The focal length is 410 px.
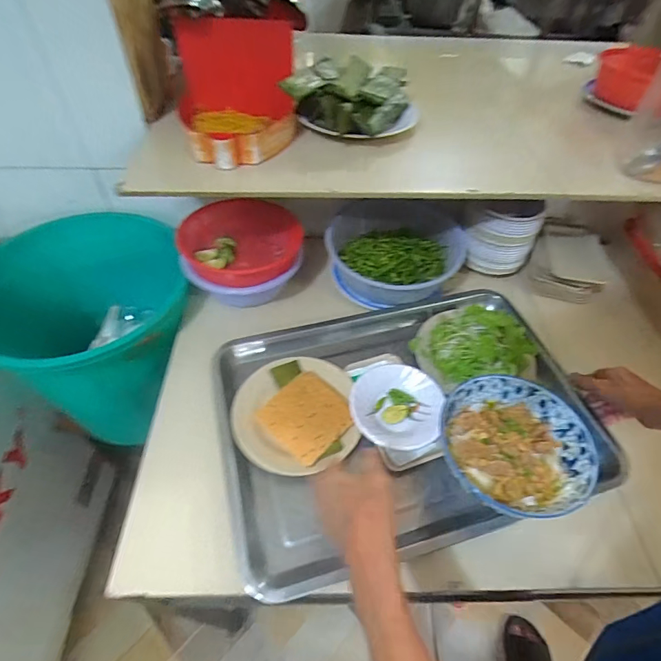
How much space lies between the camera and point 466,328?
23.21 inches

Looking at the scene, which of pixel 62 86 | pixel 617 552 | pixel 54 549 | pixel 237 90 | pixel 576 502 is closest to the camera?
pixel 576 502

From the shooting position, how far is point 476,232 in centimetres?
66.7

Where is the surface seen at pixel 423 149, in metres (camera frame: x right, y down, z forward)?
(0.147, -0.288, 0.651)

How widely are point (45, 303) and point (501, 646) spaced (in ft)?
3.95

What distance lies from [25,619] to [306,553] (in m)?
0.75

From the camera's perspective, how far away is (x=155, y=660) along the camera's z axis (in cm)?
94.3

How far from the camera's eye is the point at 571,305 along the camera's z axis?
2.352 ft

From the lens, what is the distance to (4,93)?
61.3 centimetres

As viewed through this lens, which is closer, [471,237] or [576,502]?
[576,502]

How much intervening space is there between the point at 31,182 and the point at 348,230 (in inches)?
22.38

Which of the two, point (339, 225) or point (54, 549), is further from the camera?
point (54, 549)

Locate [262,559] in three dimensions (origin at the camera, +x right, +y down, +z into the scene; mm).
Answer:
(-73, 246, 442)

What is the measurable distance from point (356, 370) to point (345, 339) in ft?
0.19

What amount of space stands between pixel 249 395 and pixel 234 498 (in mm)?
136

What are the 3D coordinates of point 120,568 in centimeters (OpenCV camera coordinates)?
(-22.7, 25.6, 44.2)

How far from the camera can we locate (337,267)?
66.3cm

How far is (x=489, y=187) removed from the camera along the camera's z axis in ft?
2.09

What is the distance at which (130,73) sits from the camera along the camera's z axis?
586 millimetres

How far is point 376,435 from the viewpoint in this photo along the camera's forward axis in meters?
0.51

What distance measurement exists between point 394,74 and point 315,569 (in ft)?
2.31

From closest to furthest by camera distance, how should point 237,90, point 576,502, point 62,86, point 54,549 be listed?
point 576,502 → point 62,86 → point 237,90 → point 54,549

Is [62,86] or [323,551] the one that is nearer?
[323,551]
